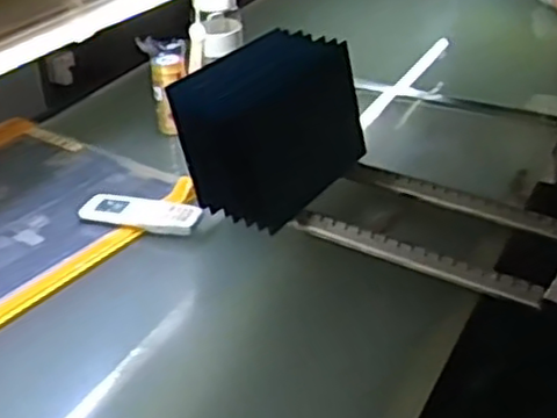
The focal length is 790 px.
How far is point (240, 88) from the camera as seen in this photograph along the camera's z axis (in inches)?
39.88

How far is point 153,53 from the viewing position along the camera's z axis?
1.22 meters

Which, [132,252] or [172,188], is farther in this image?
[172,188]

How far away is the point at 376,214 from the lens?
1.07 m

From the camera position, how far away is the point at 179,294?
100.4 centimetres

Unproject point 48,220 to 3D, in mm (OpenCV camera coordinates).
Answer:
(-305, 15, 1058)

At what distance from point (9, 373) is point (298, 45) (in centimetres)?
54.5

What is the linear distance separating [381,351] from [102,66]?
1799 mm

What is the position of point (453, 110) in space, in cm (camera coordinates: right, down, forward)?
(34.4, -19.3, 154.3)

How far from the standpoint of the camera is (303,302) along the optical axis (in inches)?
39.62

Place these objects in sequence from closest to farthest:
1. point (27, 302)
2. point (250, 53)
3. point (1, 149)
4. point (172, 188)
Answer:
point (27, 302) < point (250, 53) < point (172, 188) < point (1, 149)

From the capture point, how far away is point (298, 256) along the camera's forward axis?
3.335 ft

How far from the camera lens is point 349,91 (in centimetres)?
110.4

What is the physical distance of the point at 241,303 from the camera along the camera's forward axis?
1.01m

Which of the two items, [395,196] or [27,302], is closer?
[27,302]

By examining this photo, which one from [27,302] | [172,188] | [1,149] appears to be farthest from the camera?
[1,149]

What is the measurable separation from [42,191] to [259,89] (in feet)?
1.17

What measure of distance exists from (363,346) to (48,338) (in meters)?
0.38

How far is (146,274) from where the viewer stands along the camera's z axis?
100.4cm

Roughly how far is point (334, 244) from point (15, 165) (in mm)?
517

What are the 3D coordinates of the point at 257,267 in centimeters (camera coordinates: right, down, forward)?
(-2.8, 7.6, 101.8)

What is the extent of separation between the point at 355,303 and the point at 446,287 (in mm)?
118

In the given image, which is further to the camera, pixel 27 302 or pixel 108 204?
pixel 108 204
